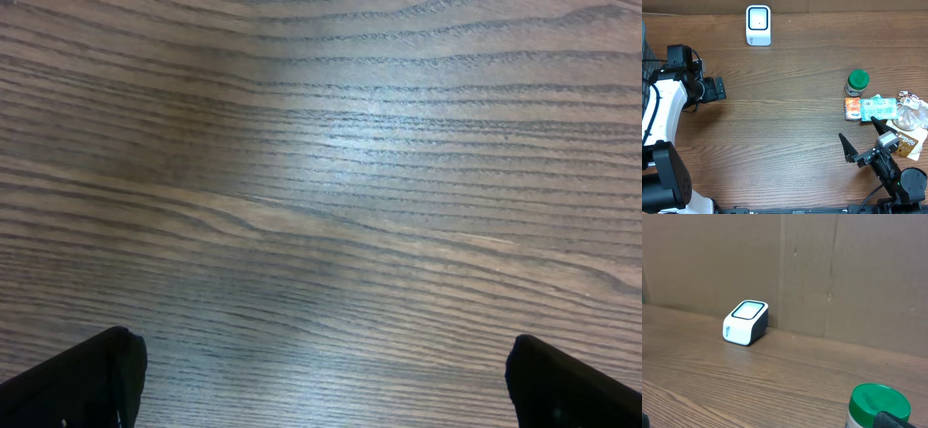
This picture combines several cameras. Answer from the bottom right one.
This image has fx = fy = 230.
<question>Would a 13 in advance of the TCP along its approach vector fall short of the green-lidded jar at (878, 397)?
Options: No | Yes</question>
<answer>No</answer>
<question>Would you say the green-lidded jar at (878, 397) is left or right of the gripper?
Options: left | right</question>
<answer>right</answer>
